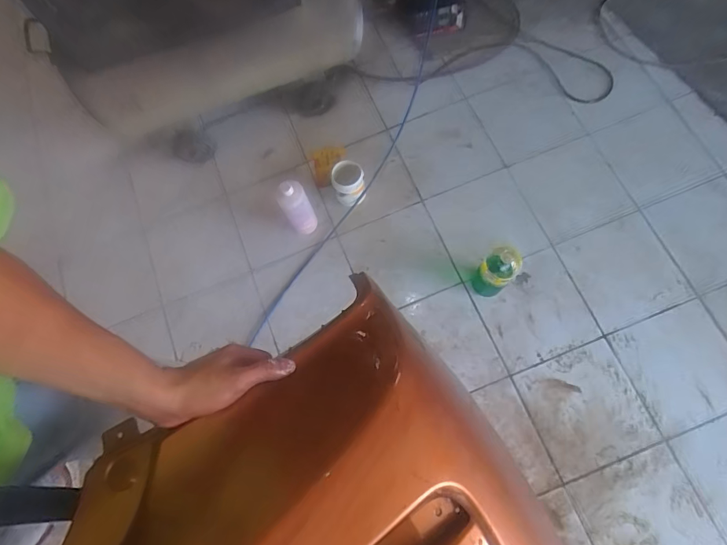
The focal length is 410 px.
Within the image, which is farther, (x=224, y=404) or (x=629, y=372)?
(x=629, y=372)

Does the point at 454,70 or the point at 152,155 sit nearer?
the point at 152,155

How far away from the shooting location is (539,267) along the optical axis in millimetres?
1301

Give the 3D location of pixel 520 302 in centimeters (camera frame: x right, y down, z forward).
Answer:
(49.2, 9.3, 127.0)

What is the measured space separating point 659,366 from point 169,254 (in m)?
1.589

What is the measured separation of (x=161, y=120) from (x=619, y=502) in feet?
5.659

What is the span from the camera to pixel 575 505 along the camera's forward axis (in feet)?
3.623

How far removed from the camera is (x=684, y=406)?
1.191 m

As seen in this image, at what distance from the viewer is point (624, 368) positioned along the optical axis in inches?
48.10

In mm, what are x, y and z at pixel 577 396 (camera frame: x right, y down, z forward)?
(626, 361, 1187)

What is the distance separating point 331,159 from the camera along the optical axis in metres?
1.387

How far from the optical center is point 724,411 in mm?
1187

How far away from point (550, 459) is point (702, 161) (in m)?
1.197

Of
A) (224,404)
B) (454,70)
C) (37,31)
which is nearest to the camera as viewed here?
(224,404)

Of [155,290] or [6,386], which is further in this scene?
[155,290]

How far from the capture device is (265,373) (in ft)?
1.349

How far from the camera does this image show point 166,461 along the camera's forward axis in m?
0.381

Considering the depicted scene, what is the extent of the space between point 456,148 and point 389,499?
1274 millimetres

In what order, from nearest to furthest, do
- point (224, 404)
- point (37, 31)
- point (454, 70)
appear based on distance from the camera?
point (224, 404) < point (37, 31) < point (454, 70)

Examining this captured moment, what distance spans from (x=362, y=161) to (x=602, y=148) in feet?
2.758

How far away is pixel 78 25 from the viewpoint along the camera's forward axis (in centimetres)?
100.1

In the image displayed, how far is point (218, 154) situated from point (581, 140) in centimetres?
128.4

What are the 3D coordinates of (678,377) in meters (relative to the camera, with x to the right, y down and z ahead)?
(0.947, 0.316, 1.219)
